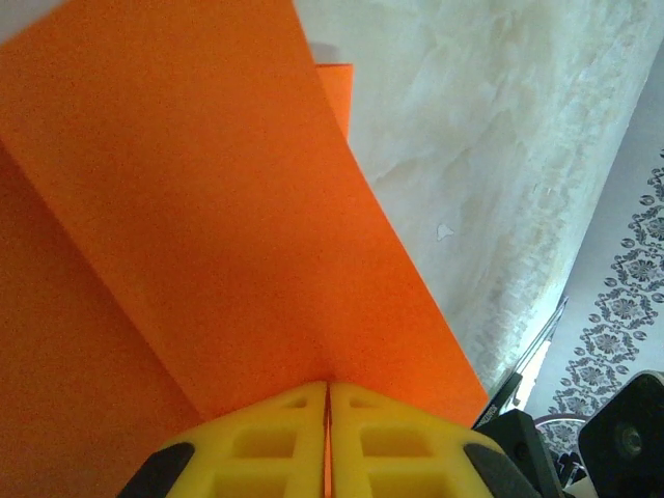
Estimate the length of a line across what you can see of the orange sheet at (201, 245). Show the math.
Physical size ≈ 4.9 cm
Endpoints: (107, 292), (358, 168)
Apparent size = √((358 − 107)² + (292 − 168)²) = 280 px
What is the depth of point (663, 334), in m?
0.544
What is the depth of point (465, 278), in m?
0.192
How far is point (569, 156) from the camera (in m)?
0.273
